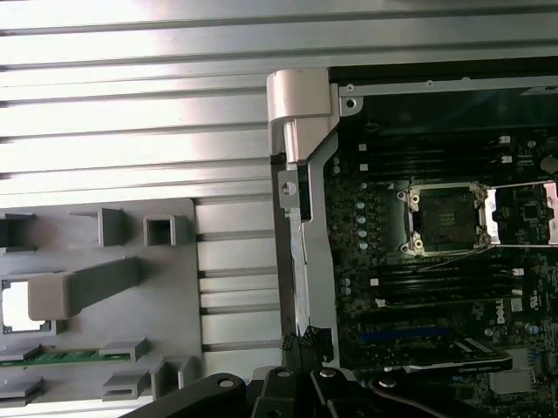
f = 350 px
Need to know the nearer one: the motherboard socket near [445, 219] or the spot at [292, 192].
spot at [292, 192]
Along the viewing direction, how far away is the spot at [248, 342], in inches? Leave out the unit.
14.7
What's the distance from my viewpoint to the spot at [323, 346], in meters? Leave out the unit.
0.205
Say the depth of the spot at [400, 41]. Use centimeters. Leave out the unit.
38.2
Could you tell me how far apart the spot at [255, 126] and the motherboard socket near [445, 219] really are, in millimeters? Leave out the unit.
223
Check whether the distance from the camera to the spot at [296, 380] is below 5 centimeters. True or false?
false
